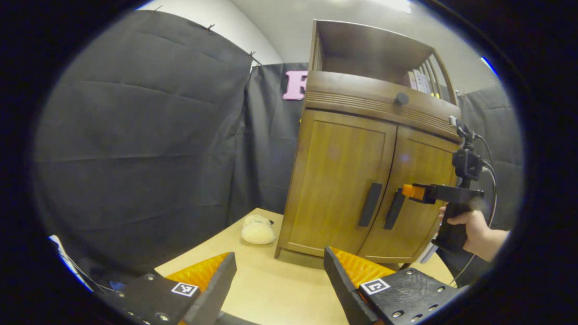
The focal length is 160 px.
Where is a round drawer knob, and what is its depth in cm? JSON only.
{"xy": [401, 98], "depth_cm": 30.0}
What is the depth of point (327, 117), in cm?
40.1
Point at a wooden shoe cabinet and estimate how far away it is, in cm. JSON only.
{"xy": [356, 91], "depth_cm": 36.8}
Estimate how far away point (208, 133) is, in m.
1.038
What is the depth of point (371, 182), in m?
0.386
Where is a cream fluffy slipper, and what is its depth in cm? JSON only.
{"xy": [258, 231], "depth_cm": 62.2}
